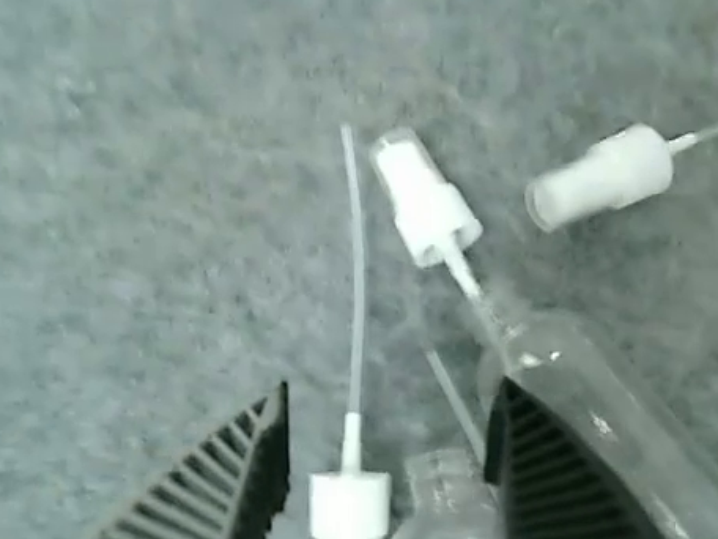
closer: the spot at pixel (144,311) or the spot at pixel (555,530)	The spot at pixel (555,530).
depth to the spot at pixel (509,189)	22.7 centimetres.
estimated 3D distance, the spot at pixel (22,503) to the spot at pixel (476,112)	18.6 centimetres.
